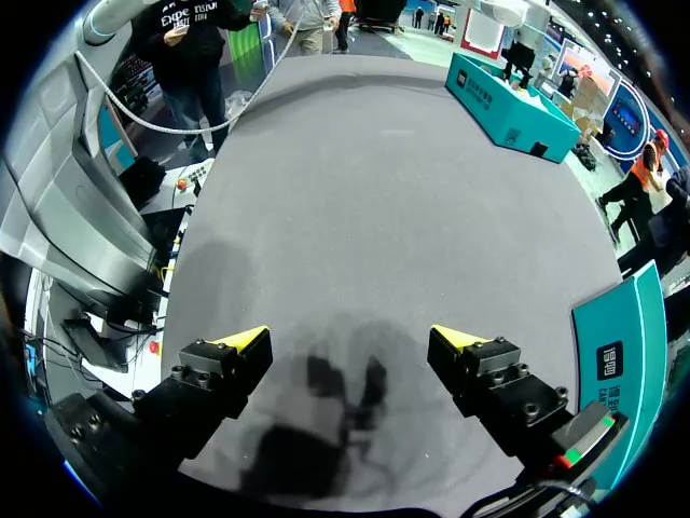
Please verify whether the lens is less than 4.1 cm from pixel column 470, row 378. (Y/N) N.
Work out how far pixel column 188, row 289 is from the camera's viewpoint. Approximately 24.2 cm.
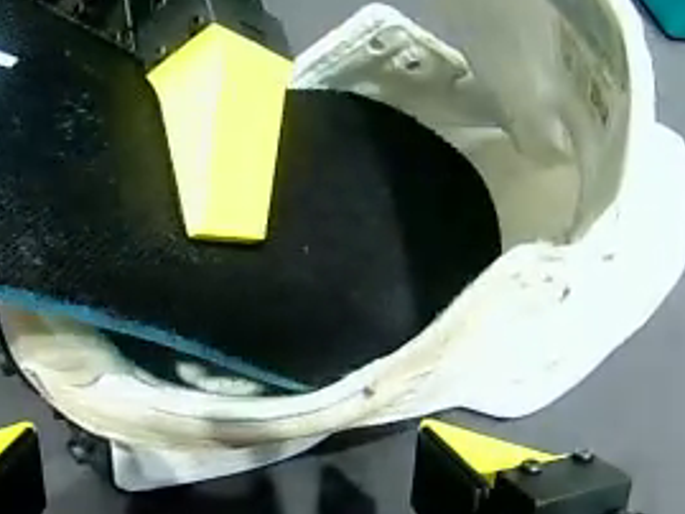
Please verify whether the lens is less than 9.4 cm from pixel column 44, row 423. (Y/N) N.
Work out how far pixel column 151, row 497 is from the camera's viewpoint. Approximately 17.9 cm.
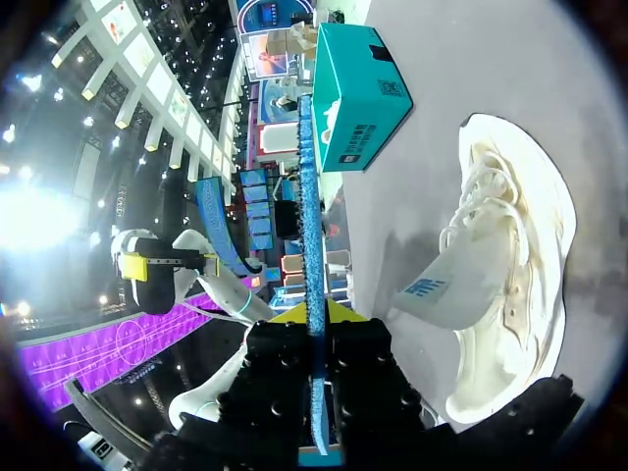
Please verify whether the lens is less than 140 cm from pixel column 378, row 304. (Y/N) Y.
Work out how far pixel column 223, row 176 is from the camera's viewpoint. Approximately 763.6 cm.
